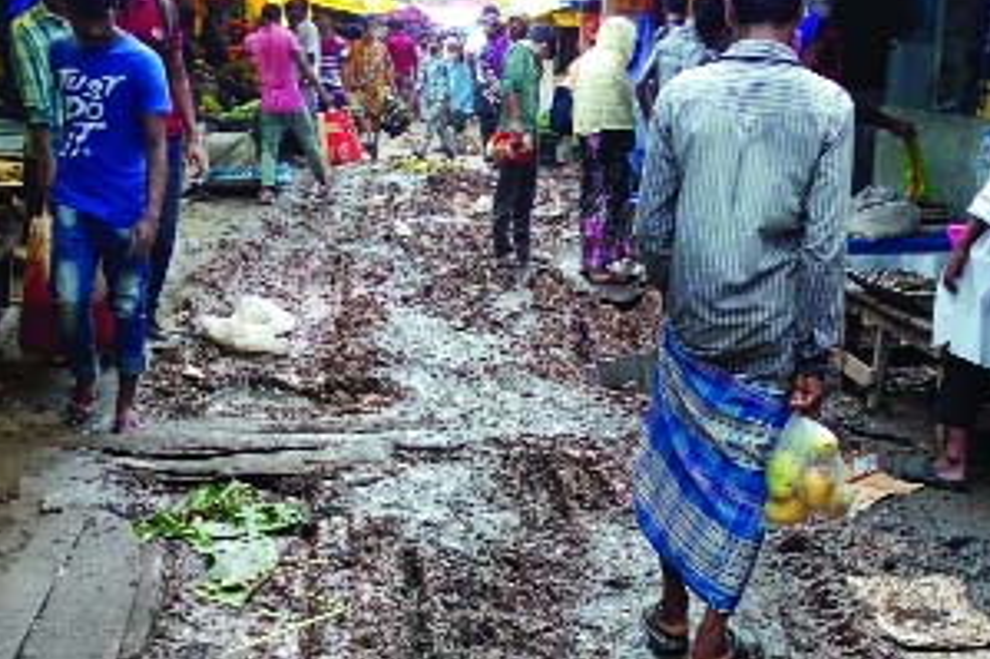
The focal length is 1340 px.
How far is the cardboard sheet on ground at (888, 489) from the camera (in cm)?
572.7
